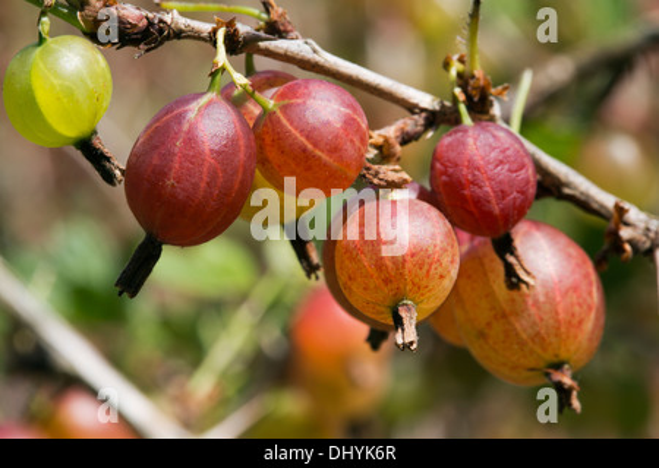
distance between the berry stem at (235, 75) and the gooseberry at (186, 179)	1.5 centimeters.
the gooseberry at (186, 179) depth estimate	12.7 centimeters.
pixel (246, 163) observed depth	13.0 centimeters.
